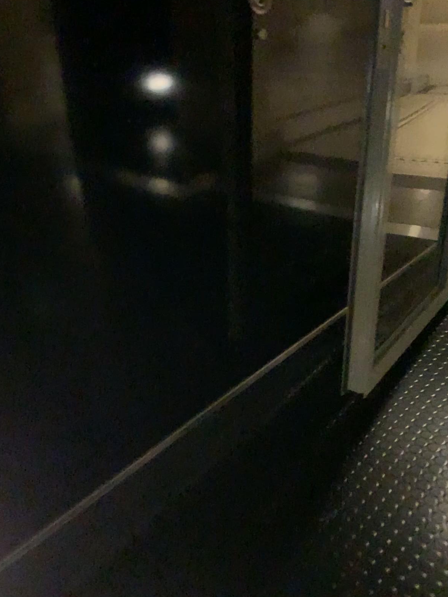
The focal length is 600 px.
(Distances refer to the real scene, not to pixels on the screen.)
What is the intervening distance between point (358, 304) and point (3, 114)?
1.04 metres

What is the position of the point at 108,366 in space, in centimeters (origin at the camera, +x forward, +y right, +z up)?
(124, -24, -14)

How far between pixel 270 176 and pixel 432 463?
870mm

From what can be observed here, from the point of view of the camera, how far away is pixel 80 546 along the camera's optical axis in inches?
53.3

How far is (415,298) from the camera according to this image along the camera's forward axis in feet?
6.91

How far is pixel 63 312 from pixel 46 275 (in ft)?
0.28

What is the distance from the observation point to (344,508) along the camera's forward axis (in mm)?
1497

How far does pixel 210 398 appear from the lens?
1.59 metres

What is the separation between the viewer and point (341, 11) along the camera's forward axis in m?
1.49

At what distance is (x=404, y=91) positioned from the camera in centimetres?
152

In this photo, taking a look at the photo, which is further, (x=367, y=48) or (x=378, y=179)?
(x=367, y=48)

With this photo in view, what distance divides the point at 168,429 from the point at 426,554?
66cm

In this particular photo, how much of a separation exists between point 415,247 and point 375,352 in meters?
0.52

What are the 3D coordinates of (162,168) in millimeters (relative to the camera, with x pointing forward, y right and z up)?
(1205, -123, 262)

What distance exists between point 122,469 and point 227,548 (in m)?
0.31

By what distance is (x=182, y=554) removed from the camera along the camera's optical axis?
4.64 ft

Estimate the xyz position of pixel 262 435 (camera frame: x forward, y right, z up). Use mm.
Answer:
(1749, 111, -397)

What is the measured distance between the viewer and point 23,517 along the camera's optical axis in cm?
119

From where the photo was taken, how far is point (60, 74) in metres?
0.97
